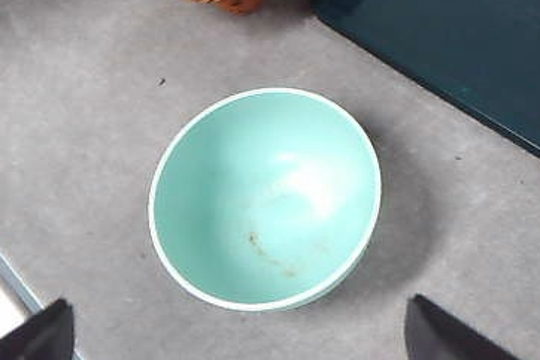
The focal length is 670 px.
**Question:** How far away from the fingertips is the flat dark tray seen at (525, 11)?
a. 34 centimeters
b. 21 centimeters
c. 55 centimeters
d. 89 centimeters
**Answer:** a.

